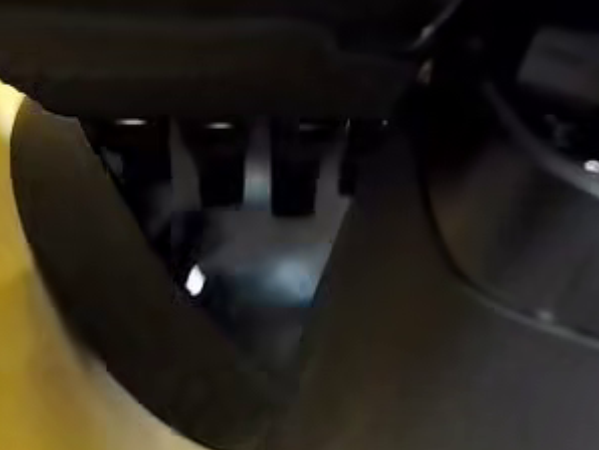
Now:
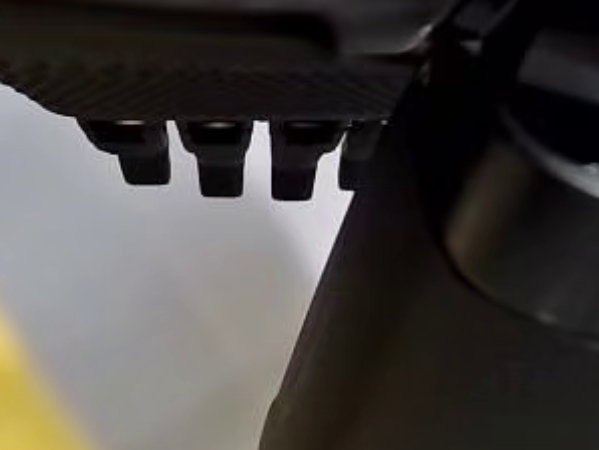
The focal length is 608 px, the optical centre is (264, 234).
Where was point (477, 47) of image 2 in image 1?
on the gripper
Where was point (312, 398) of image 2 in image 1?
on the gripper
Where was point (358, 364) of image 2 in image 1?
on the gripper
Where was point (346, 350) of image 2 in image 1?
on the gripper
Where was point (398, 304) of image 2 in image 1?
on the gripper
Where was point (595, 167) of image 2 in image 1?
on the gripper
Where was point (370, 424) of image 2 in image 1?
on the gripper
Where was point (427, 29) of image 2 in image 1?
on the gripper
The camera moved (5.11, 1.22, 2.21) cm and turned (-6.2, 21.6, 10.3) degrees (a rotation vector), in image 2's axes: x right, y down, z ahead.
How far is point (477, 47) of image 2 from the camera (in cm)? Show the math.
Match in image 1: it moves with the camera, so can't triangulate
Estimated depth ≈ 5.4 cm
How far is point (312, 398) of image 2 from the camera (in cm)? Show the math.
Match in image 1: it moves with the camera, so can't triangulate
Estimated depth ≈ 7.2 cm
